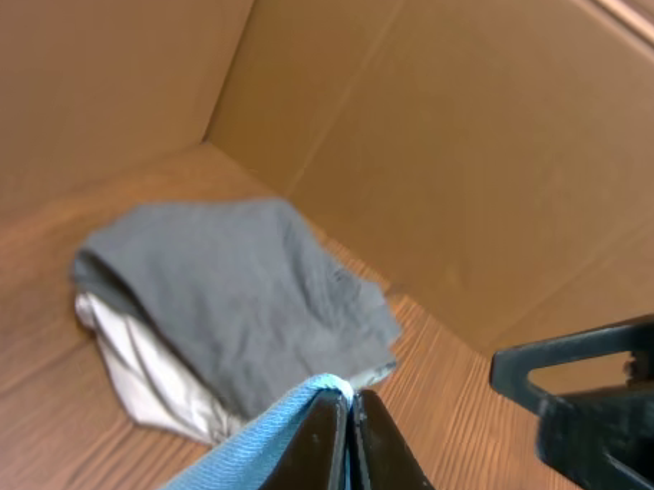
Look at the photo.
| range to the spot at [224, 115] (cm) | 73.1 |
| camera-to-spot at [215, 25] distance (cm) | 58.4 |
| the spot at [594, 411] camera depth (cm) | 10.3 |
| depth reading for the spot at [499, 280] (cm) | 65.3 |
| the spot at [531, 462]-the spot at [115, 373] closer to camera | spot at [115, 373] |
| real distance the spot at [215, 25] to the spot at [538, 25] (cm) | 38.2 |
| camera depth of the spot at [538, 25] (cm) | 49.8 |
